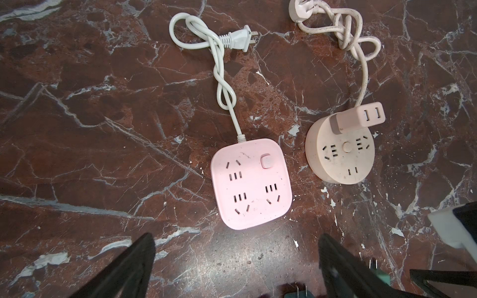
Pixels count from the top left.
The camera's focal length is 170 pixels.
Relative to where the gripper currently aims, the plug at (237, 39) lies 0.1 in to the right and 4.3 in up.
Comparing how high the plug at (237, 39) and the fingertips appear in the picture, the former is higher.
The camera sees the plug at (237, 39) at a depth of 9.2 in.
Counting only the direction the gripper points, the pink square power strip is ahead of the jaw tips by 4.4 in.
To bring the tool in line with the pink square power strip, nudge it right.
